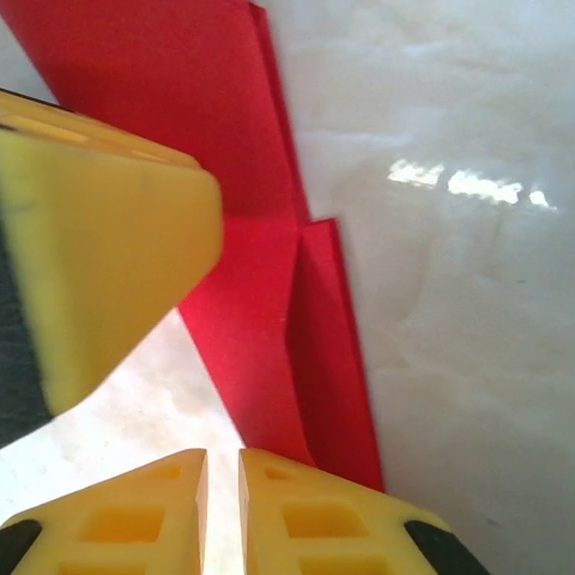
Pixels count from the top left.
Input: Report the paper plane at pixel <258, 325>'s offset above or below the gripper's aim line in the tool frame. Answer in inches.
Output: Go 1.0 in up.
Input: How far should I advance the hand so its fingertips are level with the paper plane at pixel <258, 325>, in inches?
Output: I'd say 0.5 in.
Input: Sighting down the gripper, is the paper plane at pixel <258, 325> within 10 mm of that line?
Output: No.
